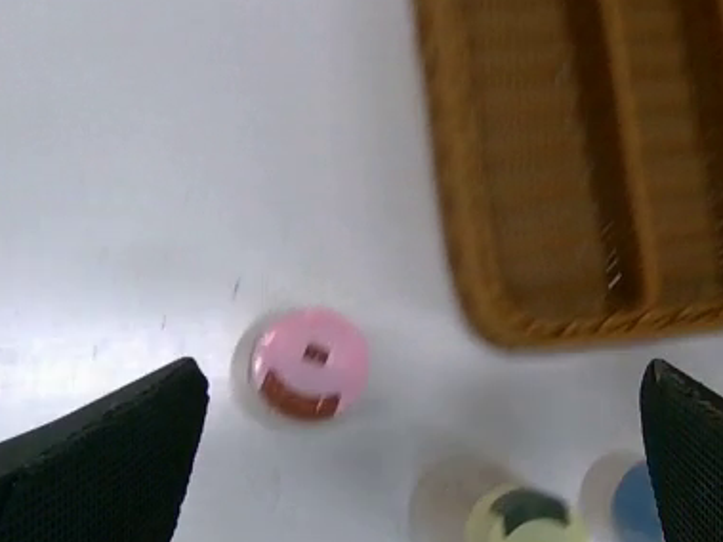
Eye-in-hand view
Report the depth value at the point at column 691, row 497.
approximately 10.8 cm

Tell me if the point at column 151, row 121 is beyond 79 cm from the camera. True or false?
false

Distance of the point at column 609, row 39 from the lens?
approximately 41.1 cm

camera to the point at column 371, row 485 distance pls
approximately 40.7 cm

